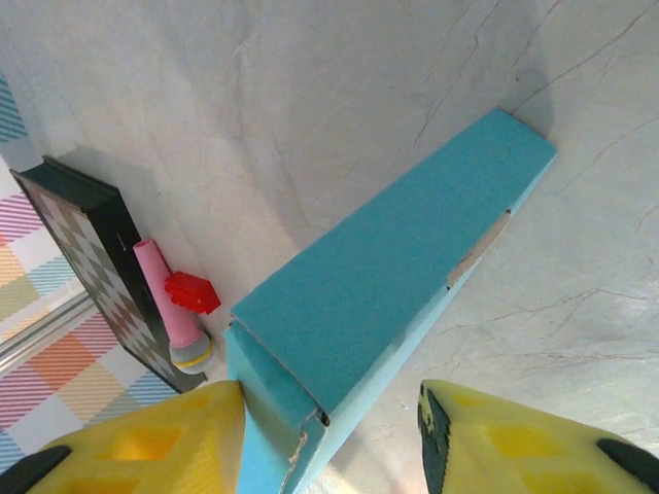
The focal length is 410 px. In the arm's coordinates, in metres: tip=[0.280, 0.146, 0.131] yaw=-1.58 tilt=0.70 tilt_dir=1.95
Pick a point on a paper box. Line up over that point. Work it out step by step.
Paper box: pixel (323, 333)
Where the gripper would land: (331, 400)
Gap right in the picture ≈ -0.004 m
Gap up in the picture ≈ 0.018 m
Picture right, in the arm's axes = (cos(yaw), sin(yaw)) = (cos(-1.58), sin(-1.58)) = (-0.009, -1.000)
Picture up, in the arm's axes = (-sin(yaw), cos(yaw)) = (1.000, -0.009)
Move = gap right × picture right + gap up × picture up = -0.004 × (-0.009, -1.000) + 0.018 × (1.000, -0.009) = (0.018, 0.004) m
Goal = tip + move = (0.280, 0.146) + (0.018, 0.004) = (0.298, 0.150) m
Distance to move = √(0.018² + 0.004²) = 0.018 m
Lined up before moving (within 0.02 m)? 0.018 < 0.02, so yes
